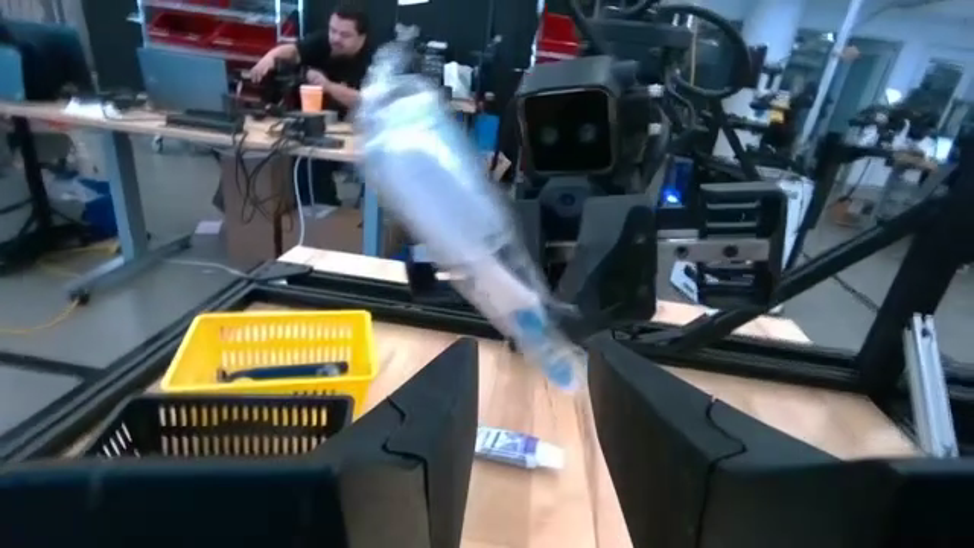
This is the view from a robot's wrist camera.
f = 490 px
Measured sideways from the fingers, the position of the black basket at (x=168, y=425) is 24 cm to the left.
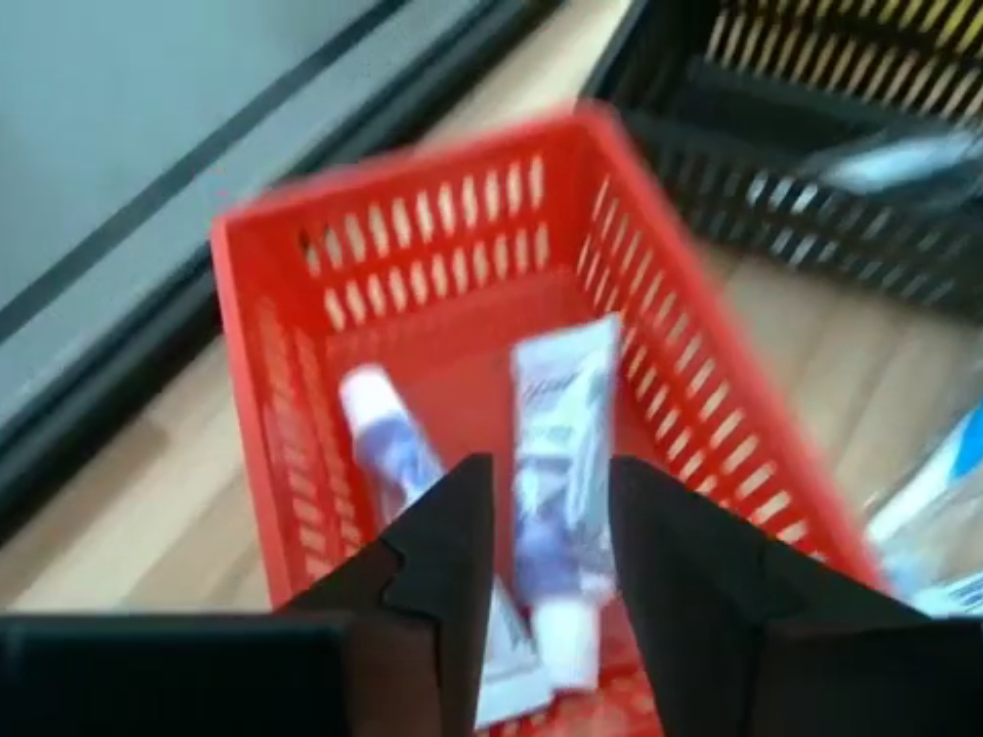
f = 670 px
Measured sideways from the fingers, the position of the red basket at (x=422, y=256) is 3 cm to the left.
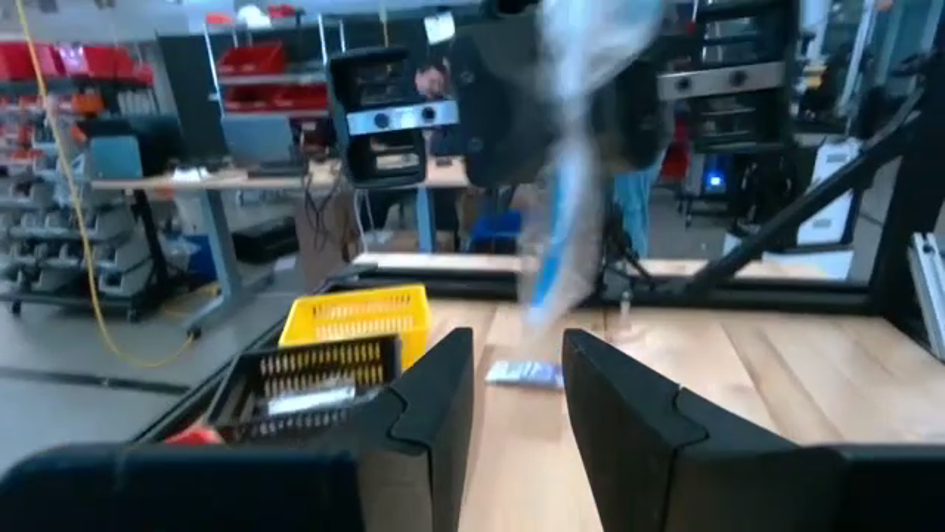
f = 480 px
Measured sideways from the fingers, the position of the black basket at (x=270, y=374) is 21 cm to the left.
